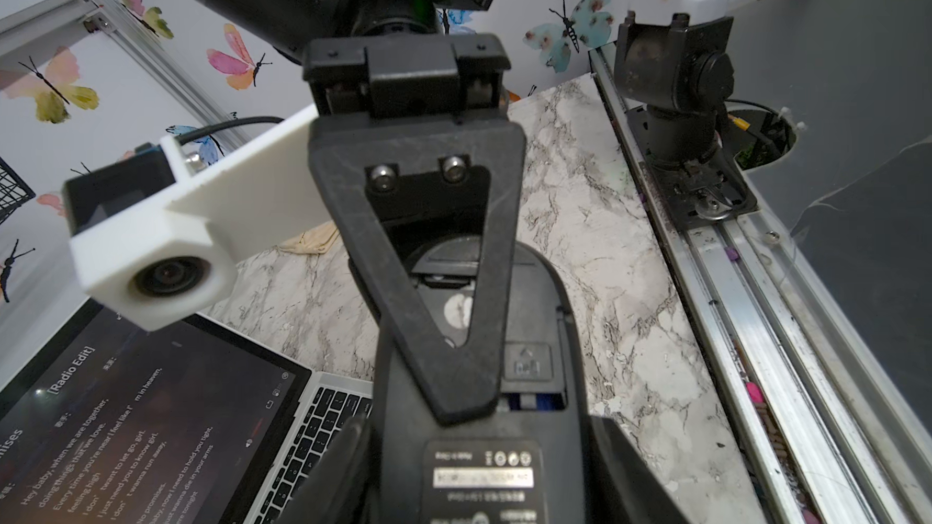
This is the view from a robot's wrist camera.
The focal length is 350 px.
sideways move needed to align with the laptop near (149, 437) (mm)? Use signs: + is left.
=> +278
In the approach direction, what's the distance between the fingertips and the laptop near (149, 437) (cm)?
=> 13
